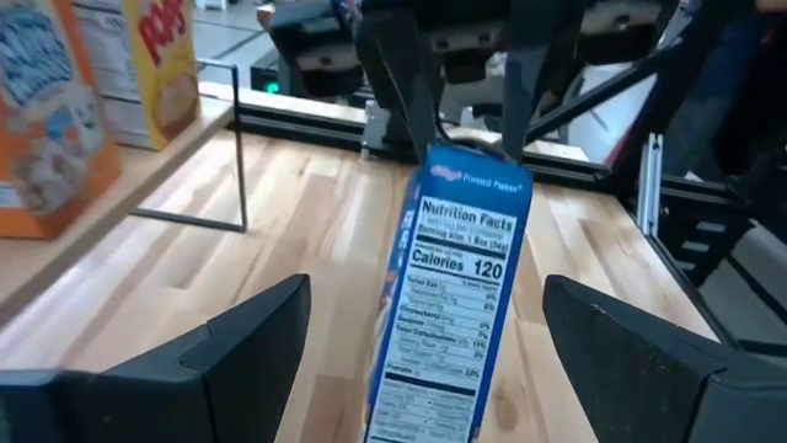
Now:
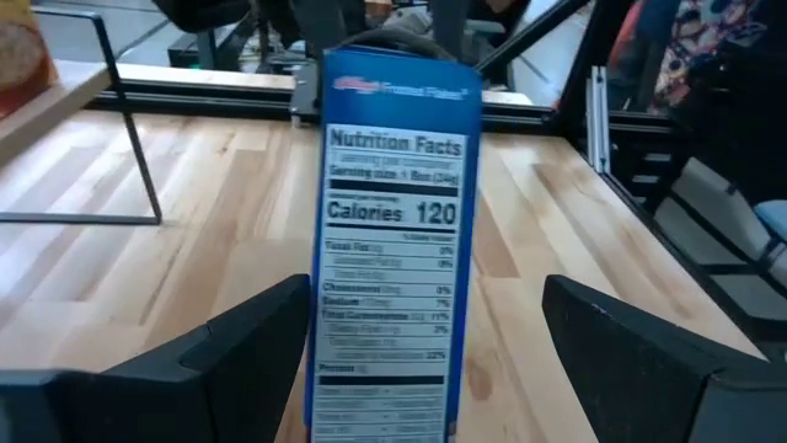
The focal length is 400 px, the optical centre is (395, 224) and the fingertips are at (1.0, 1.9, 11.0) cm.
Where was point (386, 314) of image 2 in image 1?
[441, 335]
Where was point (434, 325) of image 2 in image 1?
[474, 350]
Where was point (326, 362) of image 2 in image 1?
[393, 362]
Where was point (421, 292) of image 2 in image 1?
[468, 324]
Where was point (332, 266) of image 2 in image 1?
[408, 294]
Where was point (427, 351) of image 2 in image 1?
[466, 369]
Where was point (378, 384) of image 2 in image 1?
[426, 386]
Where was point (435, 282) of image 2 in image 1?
[480, 319]
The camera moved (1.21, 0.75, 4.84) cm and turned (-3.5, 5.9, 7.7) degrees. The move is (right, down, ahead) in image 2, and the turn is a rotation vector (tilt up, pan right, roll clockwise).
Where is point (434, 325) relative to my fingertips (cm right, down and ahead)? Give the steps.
Same point in image 1: (474, 350)
Lens distortion: small
With the camera's turn undone = (474, 350) rotated by (3.5, -5.9, -7.7) degrees = (445, 313)
Disparity in y = 313 - 325 = -12 px
Pixels from centre = 313 - 224 = 89 px
Depth = (focal length * move down - pixels from centre * move ahead) / disparity = (400 * 0.75 - 89 * 4.84) / (-12) = (300 - 430.76) / (-12) = -130.76 / (-12) = 10.9 cm
Right of the camera = (x - centre x) * depth / focal length = (434 - 395) * 10.9 / 400 = 1.1 cm
Down from the camera = (y - centre y) * depth / focal length = (325 - 224) * 10.9 / 400 = 2.8 cm
Offset = (right, down, depth) - fingertips = (1.1, 2.8, 10.9) - (1.0, 1.9, 11.0) = (0.1, 0.9, -0.1) cm
Is that point where the fingertips would close? yes
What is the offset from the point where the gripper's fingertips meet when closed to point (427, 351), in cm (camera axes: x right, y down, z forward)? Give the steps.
Same point in image 1: (466, 369)
Lens distortion: small
With the camera's turn undone = (466, 369) rotated by (3.5, -5.9, -7.7) degrees = (440, 332)
Disparity in y = 332 - 351 = -19 px
Pixels from centre = 332 - 224 = 108 px
Depth = (focal length * move down - pixels from centre * move ahead) / disparity = (400 * 0.75 - 108 * 4.84) / (-19) = (300 - 522.72) / (-19) = -222.72 / (-19) = 11.7 cm
Right of the camera = (x - centre x) * depth / focal length = (427 - 395) * 11.7 / 400 = 0.9 cm
Down from the camera = (y - centre y) * depth / focal length = (351 - 224) * 11.7 / 400 = 3.7 cm
Offset = (right, down, depth) - fingertips = (0.9, 3.7, 11.7) - (1.0, 1.9, 11.0) = (-0.1, 1.8, 0.7) cm
Is that point where the fingertips would close? no
